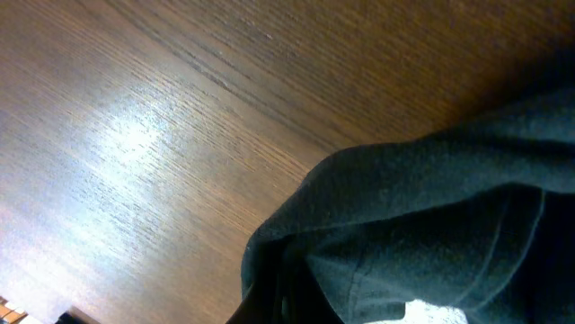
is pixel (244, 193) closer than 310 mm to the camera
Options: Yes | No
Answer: Yes
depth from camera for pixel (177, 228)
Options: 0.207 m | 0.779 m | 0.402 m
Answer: 0.207 m
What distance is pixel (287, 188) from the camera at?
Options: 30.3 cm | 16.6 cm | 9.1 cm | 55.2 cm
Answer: 16.6 cm
